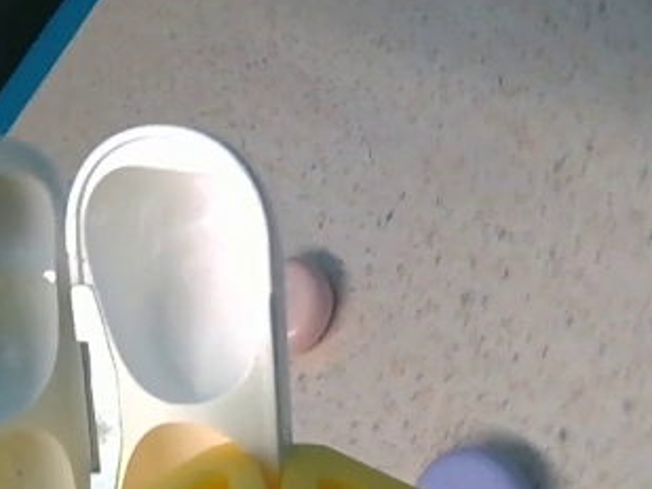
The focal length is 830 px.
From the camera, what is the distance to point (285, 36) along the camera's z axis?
1.696 ft

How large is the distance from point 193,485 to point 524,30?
14.73 inches

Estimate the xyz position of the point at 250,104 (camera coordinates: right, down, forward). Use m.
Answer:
(-0.048, -0.088, 0.510)

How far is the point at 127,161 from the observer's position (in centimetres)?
8.1

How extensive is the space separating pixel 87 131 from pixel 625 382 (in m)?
0.428

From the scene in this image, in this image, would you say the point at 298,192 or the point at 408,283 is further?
the point at 298,192

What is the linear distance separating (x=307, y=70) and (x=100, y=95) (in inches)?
7.95

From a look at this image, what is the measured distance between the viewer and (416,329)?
38.2 cm

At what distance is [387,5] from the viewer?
47.6cm

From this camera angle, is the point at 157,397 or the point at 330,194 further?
the point at 330,194

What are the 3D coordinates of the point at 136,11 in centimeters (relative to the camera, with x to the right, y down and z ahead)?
(-15.1, -18.5, 63.6)

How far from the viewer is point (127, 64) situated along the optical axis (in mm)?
610

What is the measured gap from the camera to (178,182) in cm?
8.2

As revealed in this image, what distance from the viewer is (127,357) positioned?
0.277ft

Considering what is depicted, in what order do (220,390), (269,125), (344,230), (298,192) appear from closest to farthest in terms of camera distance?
(220,390), (344,230), (298,192), (269,125)

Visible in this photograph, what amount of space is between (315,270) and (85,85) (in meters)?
0.322

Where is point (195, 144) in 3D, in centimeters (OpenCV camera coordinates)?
(-1.3, -1.0, 7.9)

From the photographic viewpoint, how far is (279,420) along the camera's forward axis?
0.084m

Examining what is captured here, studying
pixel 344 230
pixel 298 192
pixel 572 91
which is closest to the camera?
pixel 572 91

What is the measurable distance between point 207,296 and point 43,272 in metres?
0.018

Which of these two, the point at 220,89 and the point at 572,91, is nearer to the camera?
the point at 572,91

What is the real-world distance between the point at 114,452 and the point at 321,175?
1.211 ft

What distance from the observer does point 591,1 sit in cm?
39.8
